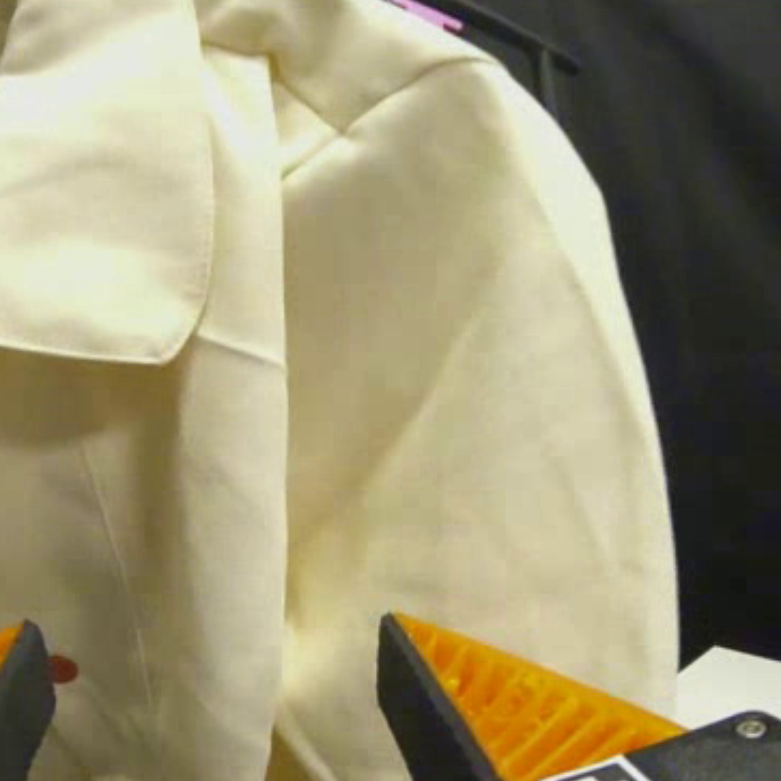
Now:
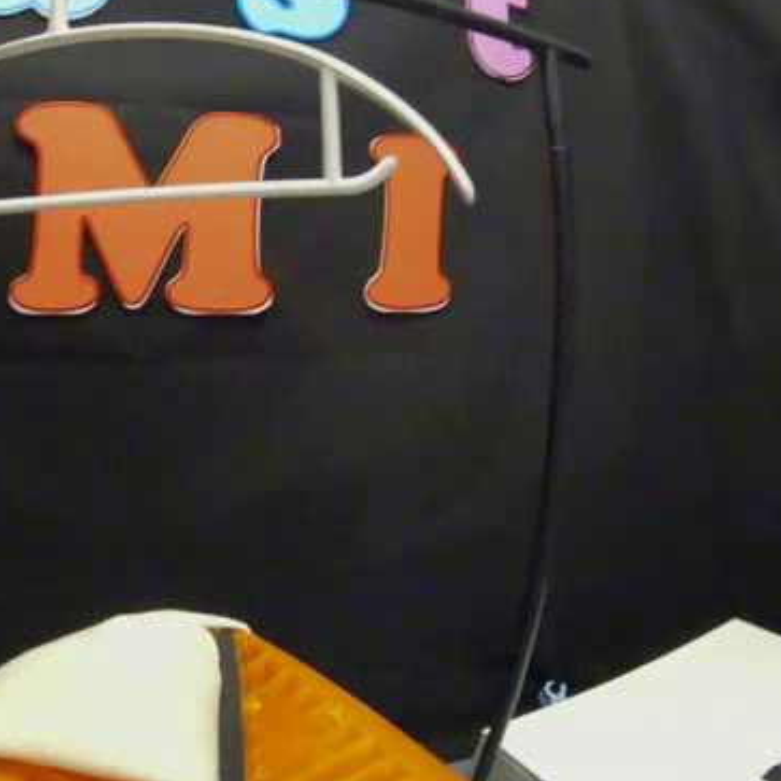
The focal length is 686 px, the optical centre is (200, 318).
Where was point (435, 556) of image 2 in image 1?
hidden
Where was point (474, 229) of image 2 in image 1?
hidden
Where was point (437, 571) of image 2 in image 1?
hidden
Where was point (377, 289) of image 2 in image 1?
hidden
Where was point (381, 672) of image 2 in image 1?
hidden
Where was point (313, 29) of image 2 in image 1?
hidden
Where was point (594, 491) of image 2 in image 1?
hidden
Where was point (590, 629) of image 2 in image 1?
hidden
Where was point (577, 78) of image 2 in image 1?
hidden
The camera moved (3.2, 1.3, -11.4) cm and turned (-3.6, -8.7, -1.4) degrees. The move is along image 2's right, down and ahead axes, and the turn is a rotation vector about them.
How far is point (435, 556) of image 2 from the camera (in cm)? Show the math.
Match in image 1: hidden, so can't triangulate
Depth: about 105.3 cm
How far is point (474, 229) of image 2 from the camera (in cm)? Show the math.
Match in image 1: hidden, so can't triangulate
Depth: about 109.9 cm
